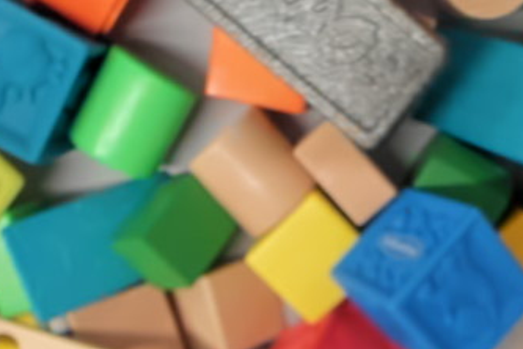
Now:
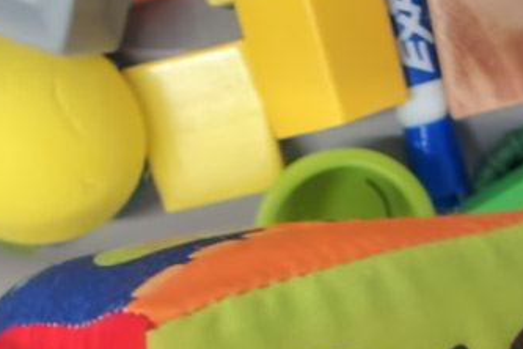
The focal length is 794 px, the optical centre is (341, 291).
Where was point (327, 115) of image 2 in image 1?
out of view
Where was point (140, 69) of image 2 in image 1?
out of view
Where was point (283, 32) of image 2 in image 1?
out of view
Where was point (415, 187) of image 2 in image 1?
out of view
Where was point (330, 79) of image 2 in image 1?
out of view
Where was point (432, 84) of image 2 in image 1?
out of view
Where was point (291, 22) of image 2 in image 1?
out of view
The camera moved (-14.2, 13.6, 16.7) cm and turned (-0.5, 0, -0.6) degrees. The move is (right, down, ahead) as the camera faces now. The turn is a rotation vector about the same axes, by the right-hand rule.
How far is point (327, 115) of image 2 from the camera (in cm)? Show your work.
Same point in image 1: out of view, so can't triangulate
Depth by eye ≈ 22.5 cm
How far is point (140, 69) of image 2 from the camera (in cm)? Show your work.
Same point in image 1: out of view, so can't triangulate
Depth by eye ≈ 23.7 cm
